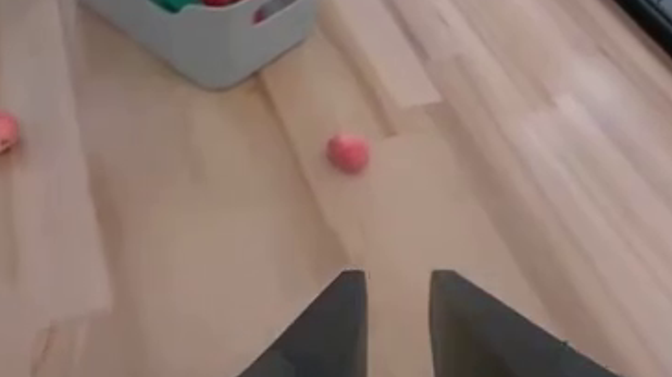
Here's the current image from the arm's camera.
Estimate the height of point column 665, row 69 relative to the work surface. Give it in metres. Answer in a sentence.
Measured up from the work surface, point column 665, row 69 is at 0.00 m.
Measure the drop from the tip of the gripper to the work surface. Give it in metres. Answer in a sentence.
The tool tip's height over the work surface is 0.23 m.
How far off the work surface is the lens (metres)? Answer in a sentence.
The camera is 0.33 m above the work surface.
